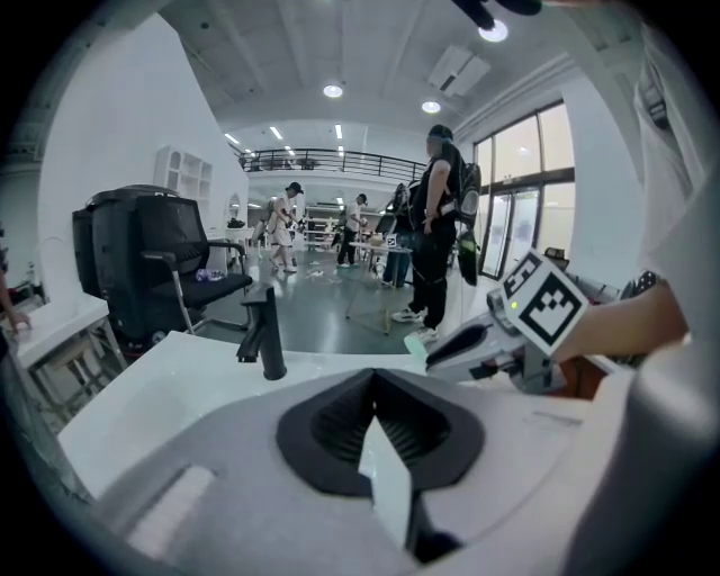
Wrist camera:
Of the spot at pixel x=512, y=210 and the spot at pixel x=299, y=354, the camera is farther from the spot at pixel x=512, y=210.
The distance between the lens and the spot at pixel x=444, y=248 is 1.13 m.
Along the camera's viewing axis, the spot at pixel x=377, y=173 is 4.94 m out.
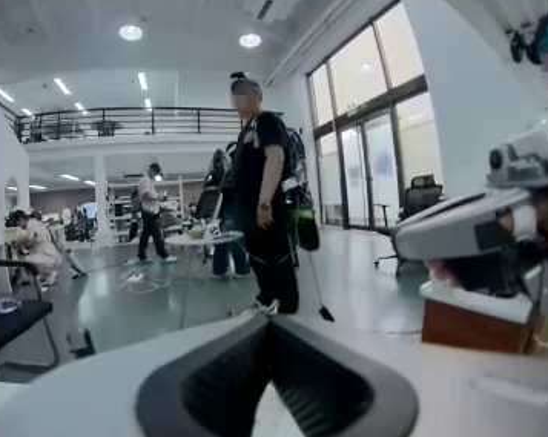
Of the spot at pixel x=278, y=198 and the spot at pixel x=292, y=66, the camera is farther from the spot at pixel x=292, y=66.
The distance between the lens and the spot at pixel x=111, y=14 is 3.26 m.
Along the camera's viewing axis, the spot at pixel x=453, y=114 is 2.56 m out.
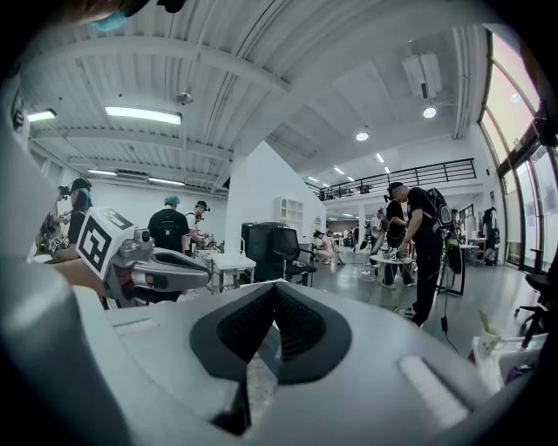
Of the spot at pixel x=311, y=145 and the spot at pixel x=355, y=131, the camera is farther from the spot at pixel x=311, y=145.
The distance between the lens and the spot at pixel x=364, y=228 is 4.99 m.
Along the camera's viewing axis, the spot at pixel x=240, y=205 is 2.32 m out.
